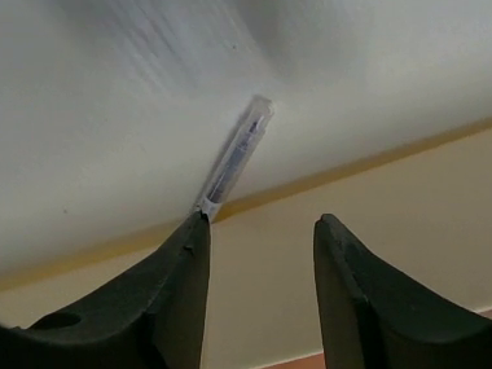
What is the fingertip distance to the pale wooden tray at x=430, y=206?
Something like 3.0 inches.
